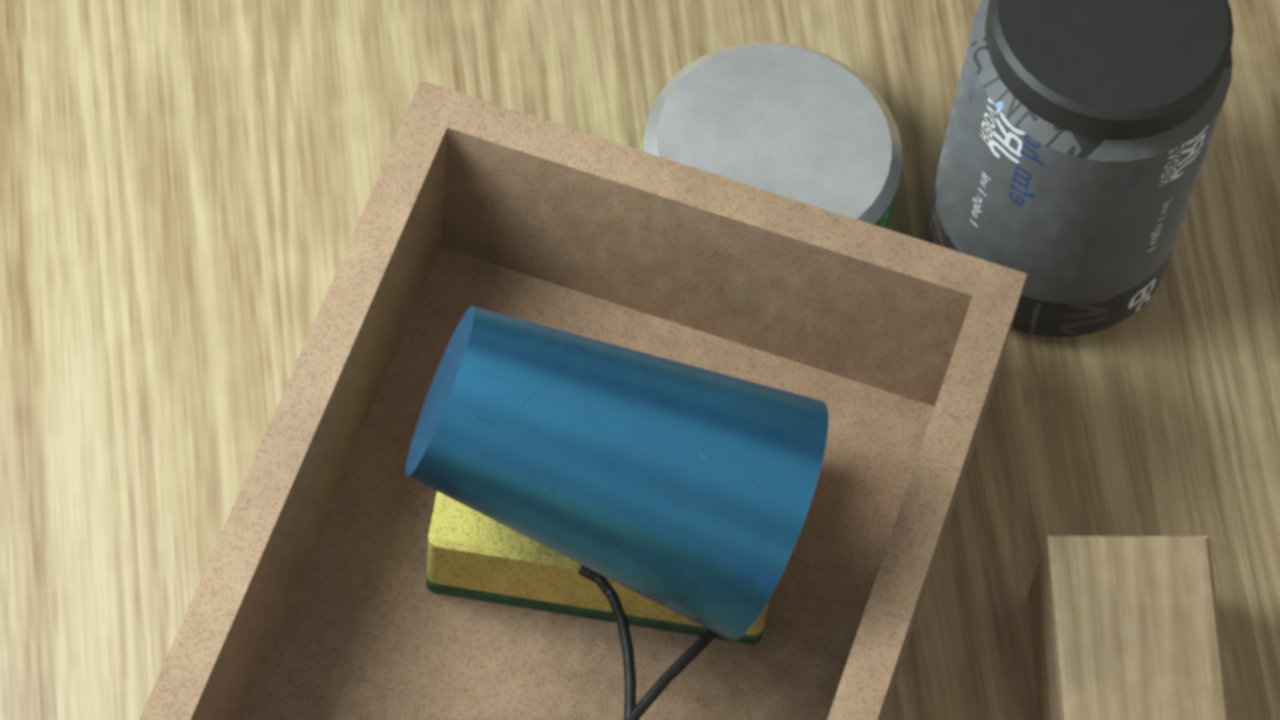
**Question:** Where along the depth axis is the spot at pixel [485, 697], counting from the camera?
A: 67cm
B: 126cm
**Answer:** B

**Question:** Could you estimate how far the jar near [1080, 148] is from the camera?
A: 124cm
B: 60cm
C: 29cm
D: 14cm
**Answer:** A

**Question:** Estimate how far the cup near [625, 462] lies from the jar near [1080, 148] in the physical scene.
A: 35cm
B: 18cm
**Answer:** B

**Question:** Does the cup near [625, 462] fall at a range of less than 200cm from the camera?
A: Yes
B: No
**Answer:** A

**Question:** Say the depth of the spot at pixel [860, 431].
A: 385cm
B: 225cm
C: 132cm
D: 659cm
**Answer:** C

